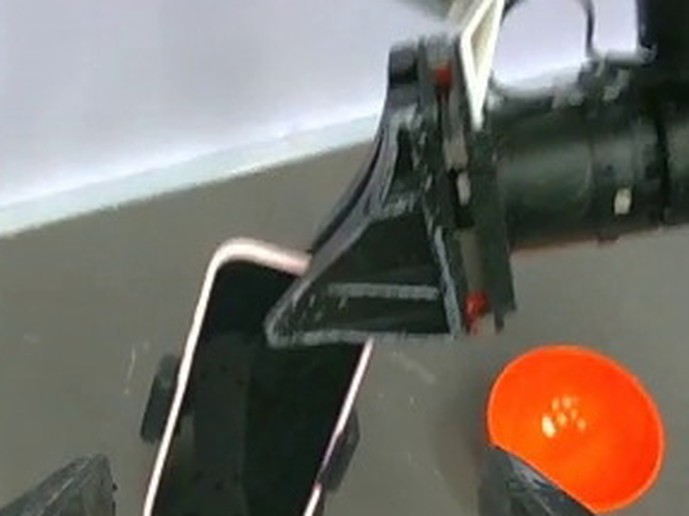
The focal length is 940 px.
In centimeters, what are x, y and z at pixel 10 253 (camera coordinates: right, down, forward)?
(-24.4, -0.3, 67.4)

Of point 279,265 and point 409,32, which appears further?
point 409,32

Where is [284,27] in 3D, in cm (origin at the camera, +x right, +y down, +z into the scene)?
(-4.5, -16.5, 69.8)

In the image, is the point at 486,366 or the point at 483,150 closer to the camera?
the point at 483,150

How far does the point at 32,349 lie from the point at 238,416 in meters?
0.278

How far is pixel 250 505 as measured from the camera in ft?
1.395

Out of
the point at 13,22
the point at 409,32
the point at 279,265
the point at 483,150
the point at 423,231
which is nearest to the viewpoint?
the point at 483,150

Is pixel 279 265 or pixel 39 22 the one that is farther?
pixel 39 22

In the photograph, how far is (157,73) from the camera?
2.229 ft

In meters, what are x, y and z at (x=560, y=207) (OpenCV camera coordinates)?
(0.075, -0.017, 0.336)

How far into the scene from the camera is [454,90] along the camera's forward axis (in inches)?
12.73

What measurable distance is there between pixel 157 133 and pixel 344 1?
170 millimetres

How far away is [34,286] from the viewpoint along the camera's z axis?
66.1 cm

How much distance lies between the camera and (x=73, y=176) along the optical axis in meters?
0.714

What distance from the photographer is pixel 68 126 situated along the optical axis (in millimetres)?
678

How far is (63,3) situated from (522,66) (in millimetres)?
420

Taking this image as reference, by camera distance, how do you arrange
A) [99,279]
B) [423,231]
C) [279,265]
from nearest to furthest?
[423,231] < [279,265] < [99,279]

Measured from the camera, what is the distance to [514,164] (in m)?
0.335

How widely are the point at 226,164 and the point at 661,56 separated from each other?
1.559 feet

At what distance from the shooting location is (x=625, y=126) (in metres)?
0.329

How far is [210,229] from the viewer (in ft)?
2.340

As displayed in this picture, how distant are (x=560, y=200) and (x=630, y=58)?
0.054 m

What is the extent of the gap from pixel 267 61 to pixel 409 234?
1.317ft
